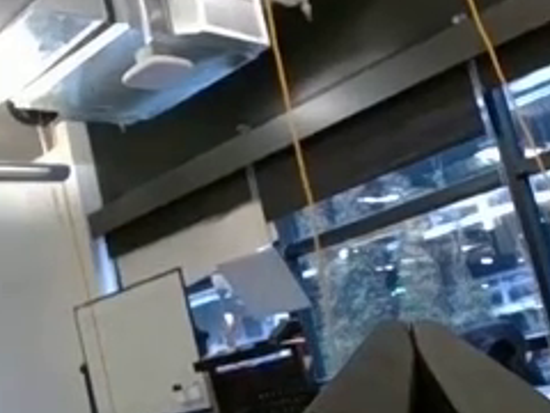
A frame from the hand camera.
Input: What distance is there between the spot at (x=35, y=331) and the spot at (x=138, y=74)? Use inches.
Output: roughly 68.1 inches
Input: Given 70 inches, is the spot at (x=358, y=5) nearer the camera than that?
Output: no
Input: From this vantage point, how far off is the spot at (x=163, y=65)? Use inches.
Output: roughly 156.2 inches
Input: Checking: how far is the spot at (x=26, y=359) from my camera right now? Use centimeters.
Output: roughly 453.9 centimeters
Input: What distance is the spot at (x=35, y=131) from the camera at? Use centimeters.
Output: roughly 488.7 centimeters
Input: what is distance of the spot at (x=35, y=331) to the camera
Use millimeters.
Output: roughly 4619 millimeters
